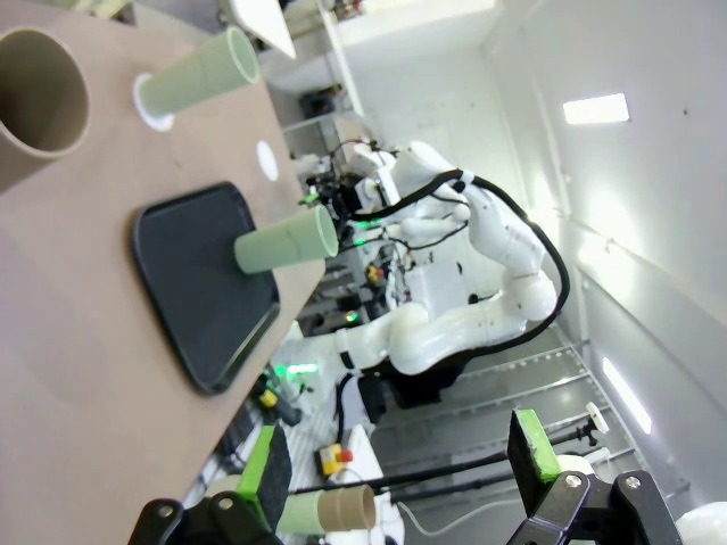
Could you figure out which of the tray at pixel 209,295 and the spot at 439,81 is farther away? the spot at 439,81
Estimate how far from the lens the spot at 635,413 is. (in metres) approximately 3.06 metres
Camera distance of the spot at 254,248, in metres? approximately 0.67 metres
